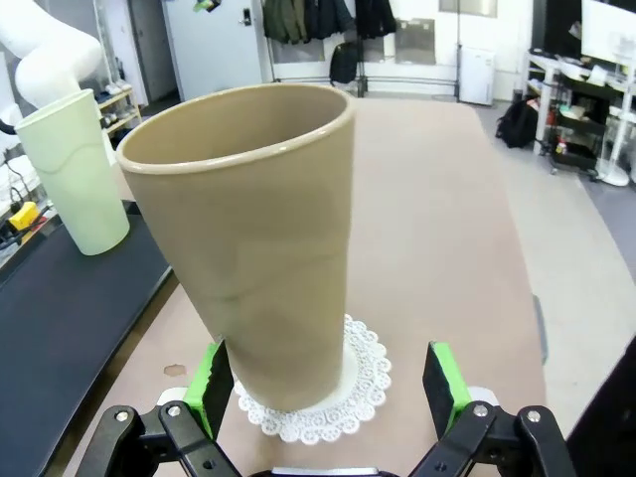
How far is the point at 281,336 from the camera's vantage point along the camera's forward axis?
0.461 ft

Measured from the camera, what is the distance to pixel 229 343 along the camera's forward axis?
14.8 centimetres

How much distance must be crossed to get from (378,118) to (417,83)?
135.49 inches

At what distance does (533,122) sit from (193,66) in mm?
3548

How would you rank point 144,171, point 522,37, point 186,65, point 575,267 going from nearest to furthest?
1. point 144,171
2. point 575,267
3. point 522,37
4. point 186,65

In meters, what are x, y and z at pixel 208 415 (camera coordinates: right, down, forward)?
(-0.036, 0.053, 0.104)

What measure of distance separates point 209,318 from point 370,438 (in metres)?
0.111

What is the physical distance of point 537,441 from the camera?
72 millimetres

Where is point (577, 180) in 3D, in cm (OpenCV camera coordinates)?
(177.1, -48.9, 198.2)

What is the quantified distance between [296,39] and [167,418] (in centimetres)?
378.0

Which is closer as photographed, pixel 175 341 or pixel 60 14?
pixel 175 341

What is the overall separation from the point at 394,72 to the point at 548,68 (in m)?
1.813

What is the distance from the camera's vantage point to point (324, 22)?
2.984 meters

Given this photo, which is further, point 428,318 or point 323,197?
point 428,318

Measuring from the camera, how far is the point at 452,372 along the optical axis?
11.0 centimetres

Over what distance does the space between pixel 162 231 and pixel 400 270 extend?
206 millimetres

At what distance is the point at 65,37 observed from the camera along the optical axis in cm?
49.4

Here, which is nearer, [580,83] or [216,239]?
[216,239]

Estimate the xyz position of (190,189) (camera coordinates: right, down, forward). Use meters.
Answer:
(-0.034, -0.017, 0.090)

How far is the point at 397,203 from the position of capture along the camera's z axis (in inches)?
13.79

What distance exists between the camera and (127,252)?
328 mm

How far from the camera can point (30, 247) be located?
0.353 m

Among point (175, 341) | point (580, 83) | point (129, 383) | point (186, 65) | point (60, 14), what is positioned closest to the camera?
point (129, 383)
